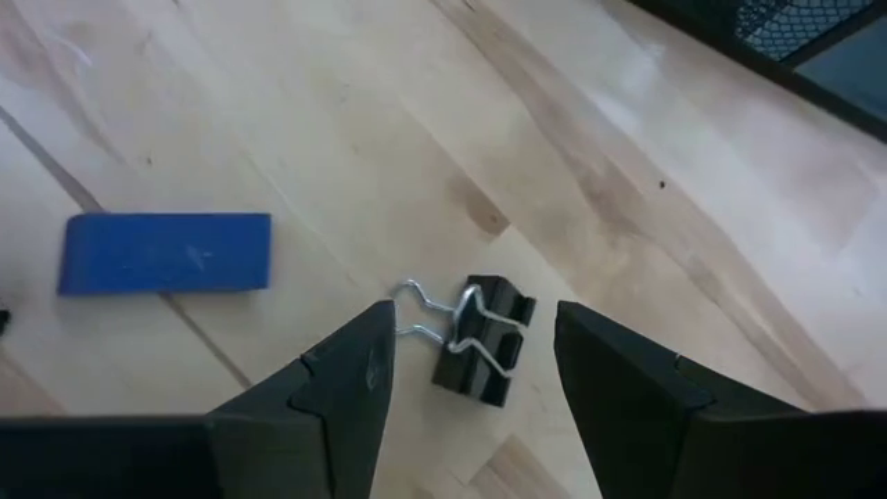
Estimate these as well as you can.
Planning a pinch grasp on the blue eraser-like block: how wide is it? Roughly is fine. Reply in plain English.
From the image, the width of the blue eraser-like block is estimated at 2cm.
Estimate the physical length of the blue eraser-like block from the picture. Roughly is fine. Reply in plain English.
Based on the photo, the length of the blue eraser-like block is estimated at 5cm.
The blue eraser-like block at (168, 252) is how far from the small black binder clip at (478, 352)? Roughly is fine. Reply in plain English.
The estimated distance from the blue eraser-like block to the small black binder clip is 8cm.
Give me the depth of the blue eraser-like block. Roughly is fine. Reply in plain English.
The blue eraser-like block sits 11cm from the camera.
